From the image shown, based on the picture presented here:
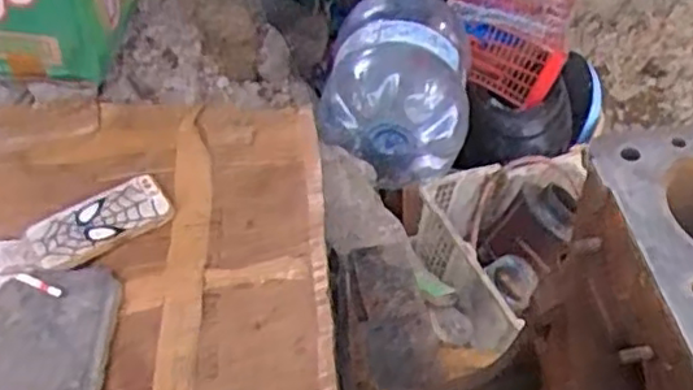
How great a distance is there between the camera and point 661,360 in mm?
307

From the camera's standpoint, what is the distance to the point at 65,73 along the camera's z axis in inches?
42.73

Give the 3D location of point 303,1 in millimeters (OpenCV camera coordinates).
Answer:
(-90, -407, 1615)

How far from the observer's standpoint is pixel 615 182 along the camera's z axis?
349 millimetres

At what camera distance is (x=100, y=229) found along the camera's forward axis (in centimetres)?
89.2

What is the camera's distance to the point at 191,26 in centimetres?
129.2

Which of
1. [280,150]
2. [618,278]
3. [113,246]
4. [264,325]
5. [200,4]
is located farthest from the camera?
[200,4]

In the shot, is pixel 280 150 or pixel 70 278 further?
pixel 280 150

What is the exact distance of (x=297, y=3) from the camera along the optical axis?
5.287 feet

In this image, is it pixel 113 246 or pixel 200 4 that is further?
pixel 200 4

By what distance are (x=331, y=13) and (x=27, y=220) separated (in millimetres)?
864

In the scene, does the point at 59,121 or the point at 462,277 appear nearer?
the point at 59,121

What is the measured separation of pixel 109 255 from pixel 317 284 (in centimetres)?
24.7

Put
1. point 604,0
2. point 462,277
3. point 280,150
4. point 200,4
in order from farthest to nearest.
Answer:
point 604,0 → point 200,4 → point 462,277 → point 280,150

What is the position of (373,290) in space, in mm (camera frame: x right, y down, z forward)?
(34, 118, 938)

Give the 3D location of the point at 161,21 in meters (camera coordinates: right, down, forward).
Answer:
(-0.297, -0.282, 1.270)

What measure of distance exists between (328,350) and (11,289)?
0.334m

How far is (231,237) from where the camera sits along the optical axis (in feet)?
2.899

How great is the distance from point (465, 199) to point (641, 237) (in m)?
1.041

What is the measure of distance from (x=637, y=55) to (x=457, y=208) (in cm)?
116.4

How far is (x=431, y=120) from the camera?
3.759 feet

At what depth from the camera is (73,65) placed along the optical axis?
3.619 ft

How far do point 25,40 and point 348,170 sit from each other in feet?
1.461
